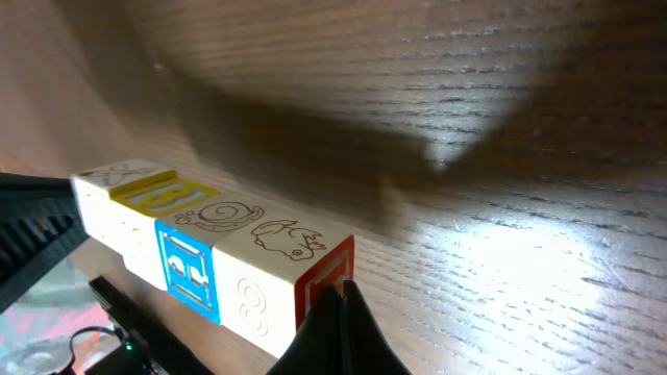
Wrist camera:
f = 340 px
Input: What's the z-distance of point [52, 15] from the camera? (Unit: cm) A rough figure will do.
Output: It's roughly 22 centimetres from the lens.
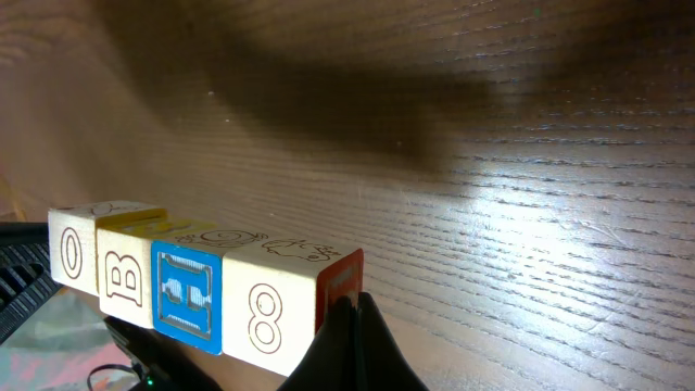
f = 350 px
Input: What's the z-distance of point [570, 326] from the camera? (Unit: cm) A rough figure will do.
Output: It's roughly 12 centimetres from the lens.
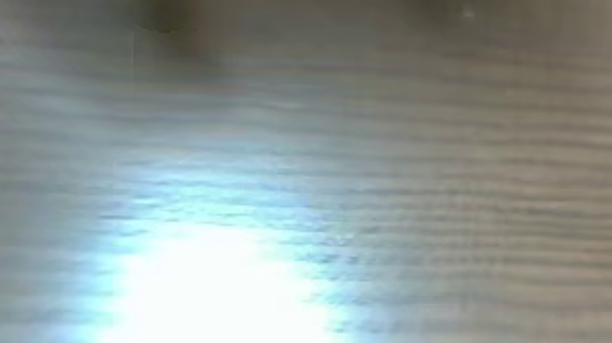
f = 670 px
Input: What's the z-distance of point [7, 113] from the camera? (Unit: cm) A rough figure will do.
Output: It's roughly 14 centimetres from the lens.
